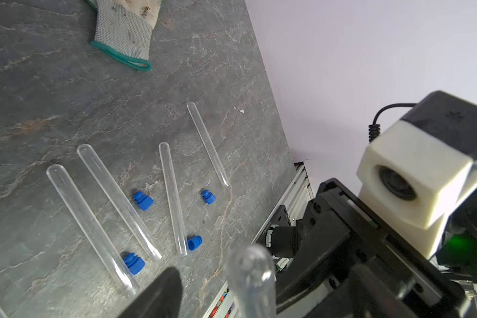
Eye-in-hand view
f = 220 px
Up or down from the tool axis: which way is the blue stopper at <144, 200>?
down
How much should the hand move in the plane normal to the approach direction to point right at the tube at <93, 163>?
left 178 millimetres and down 25 millimetres
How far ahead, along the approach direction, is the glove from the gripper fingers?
273 millimetres
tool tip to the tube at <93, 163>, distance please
230 millimetres
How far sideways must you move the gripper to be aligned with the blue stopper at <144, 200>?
left 139 millimetres
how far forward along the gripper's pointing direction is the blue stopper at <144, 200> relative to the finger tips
149 millimetres
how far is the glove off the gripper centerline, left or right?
left 175 millimetres
